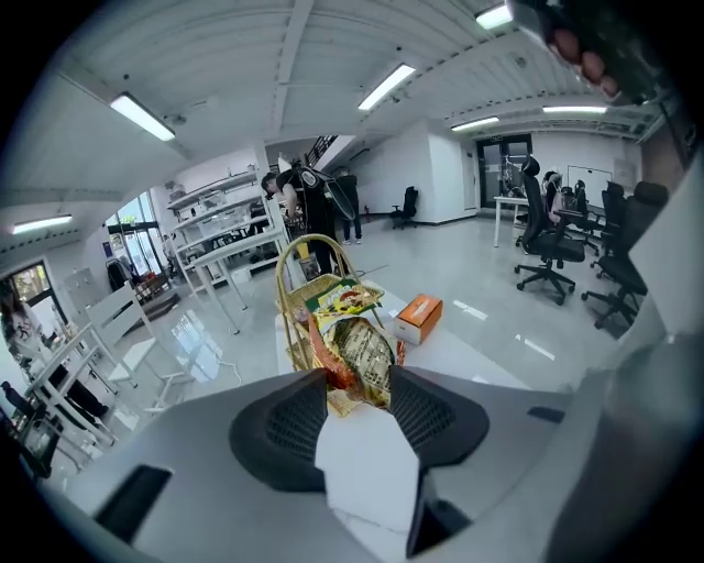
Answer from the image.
camera range to the handle near <279, 283>: 0.26 meters
the point at <388, 287>-the point at <245, 286> closer to camera: The point at <388, 287>
nearer the camera, the point at <410, 241> or the point at <250, 359>: The point at <250, 359>
